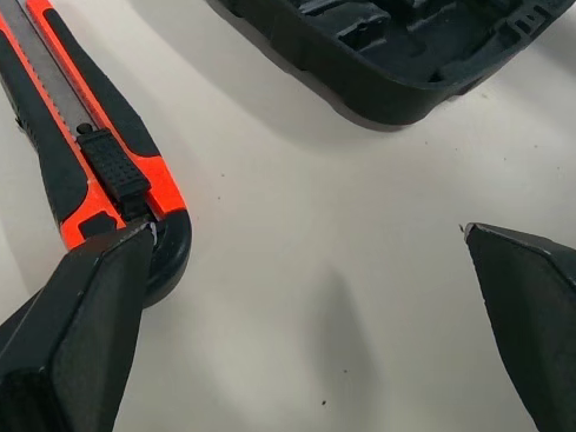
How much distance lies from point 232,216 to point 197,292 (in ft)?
0.096

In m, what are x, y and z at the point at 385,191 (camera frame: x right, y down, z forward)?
(0.037, -0.009, 0.179)

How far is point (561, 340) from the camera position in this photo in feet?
0.239

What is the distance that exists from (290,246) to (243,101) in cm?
6.3

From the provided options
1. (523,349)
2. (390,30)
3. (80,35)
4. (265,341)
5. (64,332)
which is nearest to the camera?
(64,332)

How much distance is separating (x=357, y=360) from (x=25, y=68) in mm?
143

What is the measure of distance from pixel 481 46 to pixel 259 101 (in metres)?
0.116

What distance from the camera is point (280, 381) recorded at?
0.131 m

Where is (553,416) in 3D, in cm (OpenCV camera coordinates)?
(4.2, 3.2, 7.4)

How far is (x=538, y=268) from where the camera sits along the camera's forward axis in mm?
80

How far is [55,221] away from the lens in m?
0.130

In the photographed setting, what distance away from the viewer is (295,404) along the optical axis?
5.06 inches

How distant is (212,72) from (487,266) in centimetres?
13.0

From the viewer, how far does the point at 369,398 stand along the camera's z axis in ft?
0.441

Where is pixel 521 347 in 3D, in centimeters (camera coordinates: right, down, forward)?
(4.1, 2.4, 8.3)

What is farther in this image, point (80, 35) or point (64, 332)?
point (80, 35)

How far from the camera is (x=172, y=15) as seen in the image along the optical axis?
194 millimetres

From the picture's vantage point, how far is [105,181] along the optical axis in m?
0.133

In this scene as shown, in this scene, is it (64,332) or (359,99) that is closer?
(64,332)

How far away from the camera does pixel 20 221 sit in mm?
129

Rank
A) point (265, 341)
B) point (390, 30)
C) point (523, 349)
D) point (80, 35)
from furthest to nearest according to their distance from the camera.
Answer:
point (390, 30), point (80, 35), point (265, 341), point (523, 349)

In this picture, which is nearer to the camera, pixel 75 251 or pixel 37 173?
pixel 75 251
